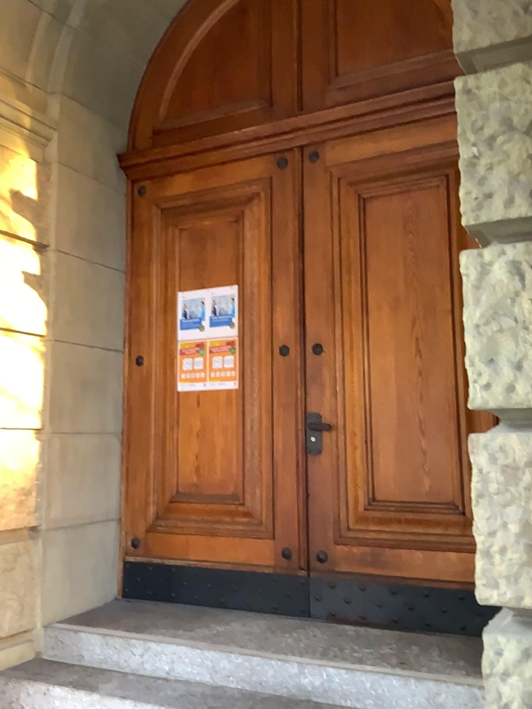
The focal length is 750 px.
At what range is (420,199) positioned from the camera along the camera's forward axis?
12.8ft

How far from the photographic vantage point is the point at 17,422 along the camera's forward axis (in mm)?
3865

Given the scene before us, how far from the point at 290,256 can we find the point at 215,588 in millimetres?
1904

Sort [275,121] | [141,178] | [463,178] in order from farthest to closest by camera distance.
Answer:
[141,178]
[275,121]
[463,178]

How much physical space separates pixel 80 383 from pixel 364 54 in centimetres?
244

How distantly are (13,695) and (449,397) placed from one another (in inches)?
97.0

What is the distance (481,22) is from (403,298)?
1875mm

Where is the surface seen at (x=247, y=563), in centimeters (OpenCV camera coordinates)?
(-10, 115, 417)

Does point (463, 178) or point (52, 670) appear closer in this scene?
point (463, 178)

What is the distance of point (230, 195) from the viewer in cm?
445

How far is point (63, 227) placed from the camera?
4.24m

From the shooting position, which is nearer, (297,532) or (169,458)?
(297,532)

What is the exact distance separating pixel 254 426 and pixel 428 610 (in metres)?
1.31

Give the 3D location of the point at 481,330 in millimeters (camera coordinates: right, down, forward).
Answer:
(587, -66, 2058)

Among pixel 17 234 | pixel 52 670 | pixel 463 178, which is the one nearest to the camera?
pixel 463 178

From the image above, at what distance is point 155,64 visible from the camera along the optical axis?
480 cm

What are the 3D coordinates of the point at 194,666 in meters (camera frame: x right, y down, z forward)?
(-0.32, 1.38, 3.37)

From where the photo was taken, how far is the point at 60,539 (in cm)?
407

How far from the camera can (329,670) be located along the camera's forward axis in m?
3.20

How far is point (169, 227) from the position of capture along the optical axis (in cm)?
462

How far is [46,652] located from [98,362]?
160 centimetres

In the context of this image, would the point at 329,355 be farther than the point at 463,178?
Yes

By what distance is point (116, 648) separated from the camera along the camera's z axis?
11.9 ft
